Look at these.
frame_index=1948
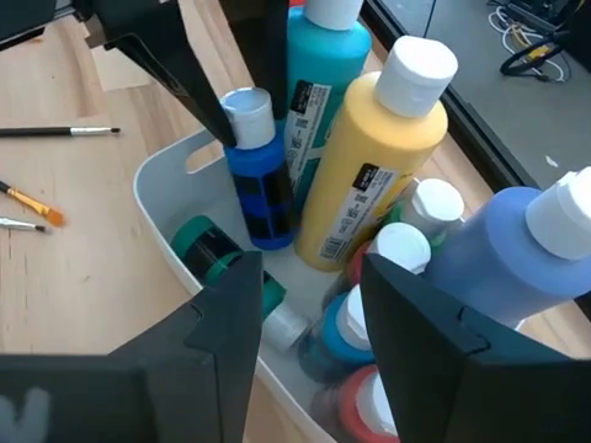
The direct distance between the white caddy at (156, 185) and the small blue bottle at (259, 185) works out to 6 cm.
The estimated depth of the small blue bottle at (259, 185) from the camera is 22 cm.
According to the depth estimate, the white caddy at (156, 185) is 23 cm from the camera.
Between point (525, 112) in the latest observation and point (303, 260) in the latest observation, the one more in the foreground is point (303, 260) in the latest observation.
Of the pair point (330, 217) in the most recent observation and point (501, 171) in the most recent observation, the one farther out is point (501, 171) in the most recent observation.
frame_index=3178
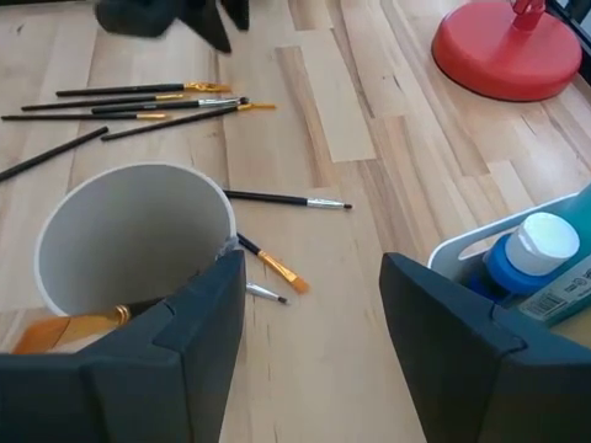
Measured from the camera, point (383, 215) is 33 cm away.
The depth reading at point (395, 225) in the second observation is 32 cm.
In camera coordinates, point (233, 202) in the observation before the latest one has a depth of 30 cm.
